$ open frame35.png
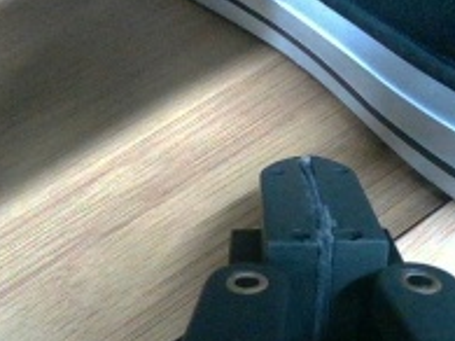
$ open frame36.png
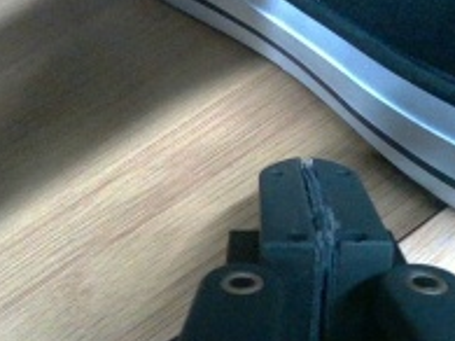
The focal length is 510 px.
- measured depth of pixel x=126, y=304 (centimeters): 11.6
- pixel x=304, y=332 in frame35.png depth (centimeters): 8.0
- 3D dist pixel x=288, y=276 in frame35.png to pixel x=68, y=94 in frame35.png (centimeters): 10.4
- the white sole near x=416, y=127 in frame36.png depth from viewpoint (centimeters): 11.3
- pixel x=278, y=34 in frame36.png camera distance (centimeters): 13.5
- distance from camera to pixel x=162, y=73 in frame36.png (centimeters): 15.2
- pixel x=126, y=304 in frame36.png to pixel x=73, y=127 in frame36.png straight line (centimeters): 5.9
